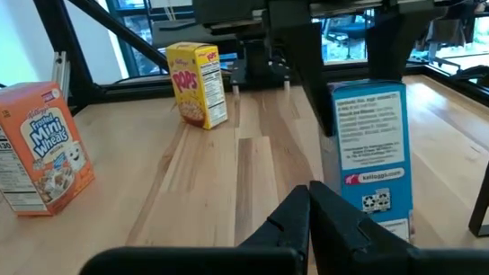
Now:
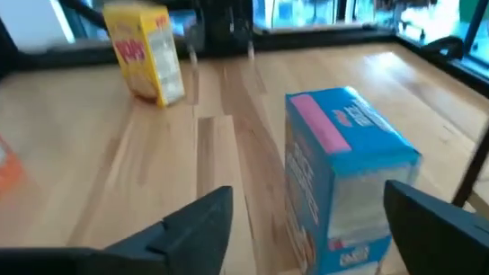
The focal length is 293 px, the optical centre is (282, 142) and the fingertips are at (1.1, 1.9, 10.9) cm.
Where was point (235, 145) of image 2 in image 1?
[271, 160]
